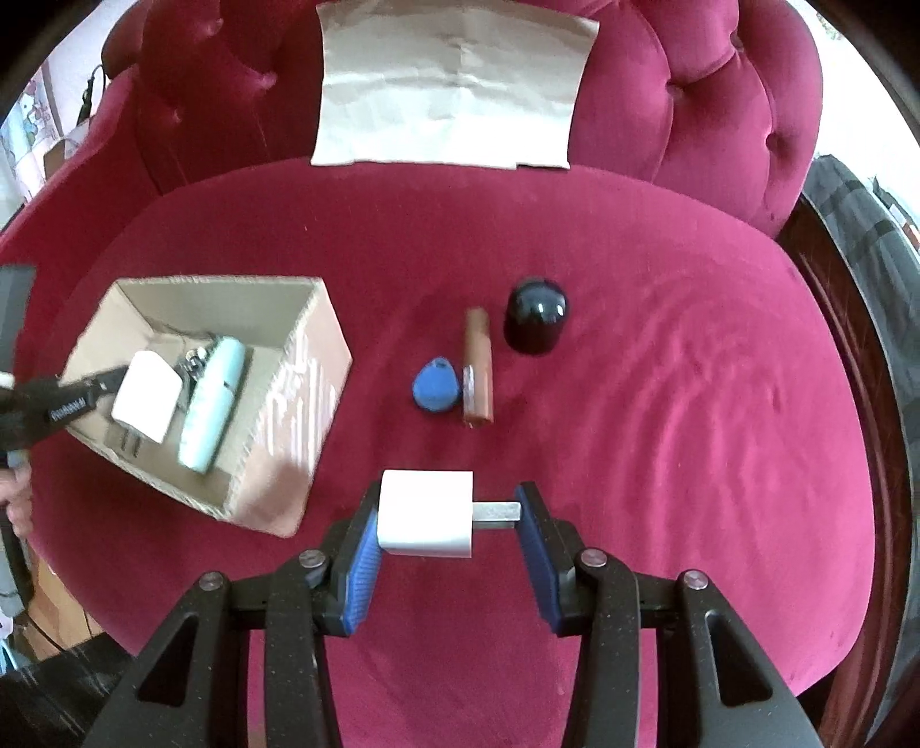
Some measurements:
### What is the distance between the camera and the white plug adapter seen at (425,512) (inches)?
3.9 in.

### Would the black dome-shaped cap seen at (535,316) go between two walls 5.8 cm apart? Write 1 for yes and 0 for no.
1

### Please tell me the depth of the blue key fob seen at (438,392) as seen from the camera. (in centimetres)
20.9 cm.

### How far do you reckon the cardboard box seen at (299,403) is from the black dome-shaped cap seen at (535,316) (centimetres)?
13.6 cm.

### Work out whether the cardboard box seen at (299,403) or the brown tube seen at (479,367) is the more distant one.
The brown tube.

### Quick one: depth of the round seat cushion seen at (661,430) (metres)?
0.202 m.

